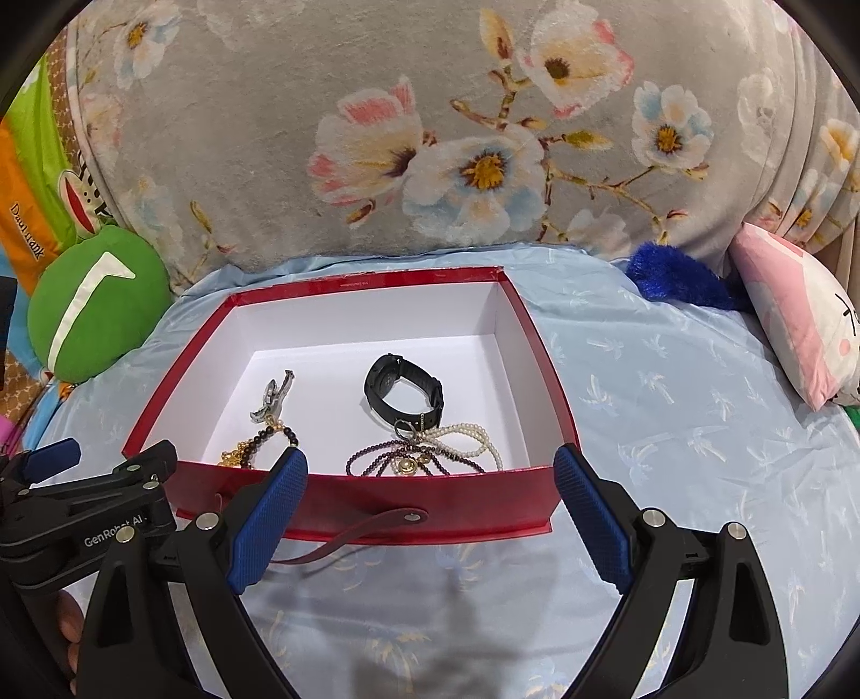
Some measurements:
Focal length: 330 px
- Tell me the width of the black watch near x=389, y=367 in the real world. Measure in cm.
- 7.5 cm
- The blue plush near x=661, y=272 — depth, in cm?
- 40.9 cm
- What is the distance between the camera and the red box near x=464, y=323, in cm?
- 38.9 cm
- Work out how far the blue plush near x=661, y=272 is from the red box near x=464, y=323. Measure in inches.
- 12.9 in
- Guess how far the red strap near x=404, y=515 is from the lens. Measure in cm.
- 18.4 cm
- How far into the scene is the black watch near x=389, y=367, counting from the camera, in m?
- 0.312 m
